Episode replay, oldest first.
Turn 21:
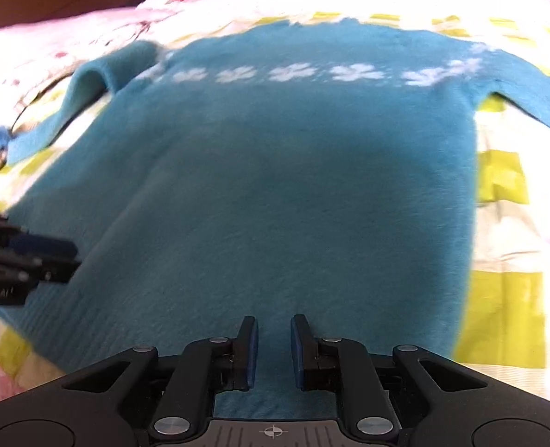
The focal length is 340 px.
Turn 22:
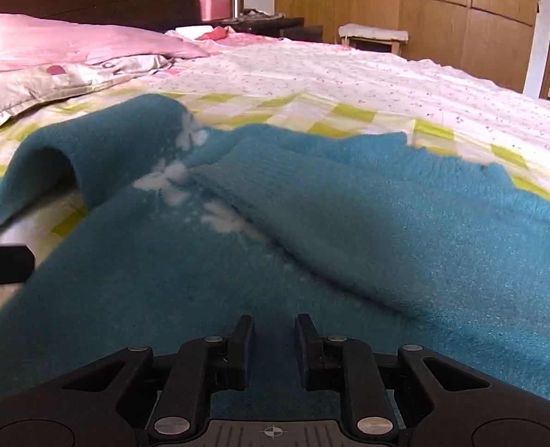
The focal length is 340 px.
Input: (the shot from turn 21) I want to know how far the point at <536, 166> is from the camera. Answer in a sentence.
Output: From the lens, the point at <536, 166> is about 201 millimetres away.
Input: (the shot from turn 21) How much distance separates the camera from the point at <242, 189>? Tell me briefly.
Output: The point at <242, 189> is at a depth of 235 millimetres.
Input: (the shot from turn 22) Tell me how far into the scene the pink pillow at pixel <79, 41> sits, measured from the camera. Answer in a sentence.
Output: Along the camera's viewing axis, the pink pillow at pixel <79, 41> is 679 millimetres out.
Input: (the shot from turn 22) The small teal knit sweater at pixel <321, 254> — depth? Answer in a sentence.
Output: The distance between the lens and the small teal knit sweater at pixel <321, 254> is 188 millimetres.
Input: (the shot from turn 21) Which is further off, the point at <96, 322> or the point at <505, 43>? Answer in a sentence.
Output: Of the pair the point at <96, 322> and the point at <505, 43>, the one farther out is the point at <505, 43>.
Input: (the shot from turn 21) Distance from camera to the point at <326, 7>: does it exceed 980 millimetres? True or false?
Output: false
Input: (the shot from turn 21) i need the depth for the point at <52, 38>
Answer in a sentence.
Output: The photo places the point at <52, 38> at a depth of 795 millimetres.
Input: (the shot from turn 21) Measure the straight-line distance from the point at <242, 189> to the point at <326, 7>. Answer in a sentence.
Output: distance from the point at <242, 189> to the point at <326, 7> is roughly 586 millimetres
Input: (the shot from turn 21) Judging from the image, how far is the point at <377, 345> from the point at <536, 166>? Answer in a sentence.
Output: The point at <377, 345> and the point at <536, 166> are 186 millimetres apart.
